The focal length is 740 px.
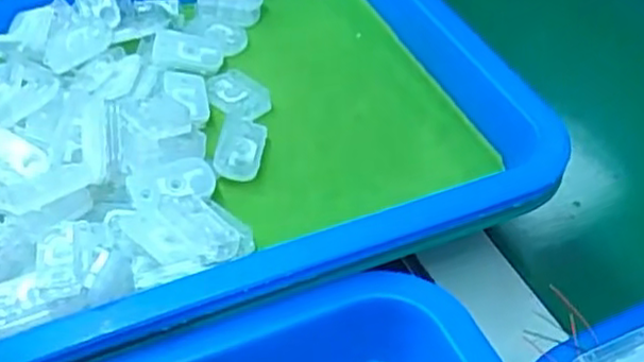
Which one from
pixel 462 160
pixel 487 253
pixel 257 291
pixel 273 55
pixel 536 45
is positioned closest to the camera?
pixel 257 291

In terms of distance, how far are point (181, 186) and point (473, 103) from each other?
0.908ft

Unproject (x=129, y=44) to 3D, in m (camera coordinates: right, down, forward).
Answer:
(-0.104, -0.074, 0.406)

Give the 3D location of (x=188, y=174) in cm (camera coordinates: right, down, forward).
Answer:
(-5.9, -0.3, 33.1)

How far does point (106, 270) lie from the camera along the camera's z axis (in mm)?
270

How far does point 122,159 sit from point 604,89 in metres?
0.95

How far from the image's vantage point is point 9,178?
0.33 meters

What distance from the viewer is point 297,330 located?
275 mm

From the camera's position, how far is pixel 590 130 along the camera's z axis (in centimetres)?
115.6

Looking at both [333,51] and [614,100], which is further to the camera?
[614,100]

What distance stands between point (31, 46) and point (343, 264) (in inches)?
8.91

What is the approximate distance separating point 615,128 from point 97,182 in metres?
0.99

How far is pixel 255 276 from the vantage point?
0.27m

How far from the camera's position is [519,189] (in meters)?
0.30

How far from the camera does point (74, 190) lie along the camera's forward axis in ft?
1.06

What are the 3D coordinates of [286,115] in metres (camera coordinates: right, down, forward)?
(-0.019, -0.034, 0.392)

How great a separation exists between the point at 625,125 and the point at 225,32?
88.3 cm

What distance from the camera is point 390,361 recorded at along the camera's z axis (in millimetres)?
287

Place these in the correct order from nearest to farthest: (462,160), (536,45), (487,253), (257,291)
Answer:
(257,291) → (487,253) → (462,160) → (536,45)

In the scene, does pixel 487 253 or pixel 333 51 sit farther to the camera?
pixel 333 51

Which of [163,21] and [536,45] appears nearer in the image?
[163,21]

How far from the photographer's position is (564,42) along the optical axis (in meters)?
1.09

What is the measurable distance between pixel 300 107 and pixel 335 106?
2.1 centimetres
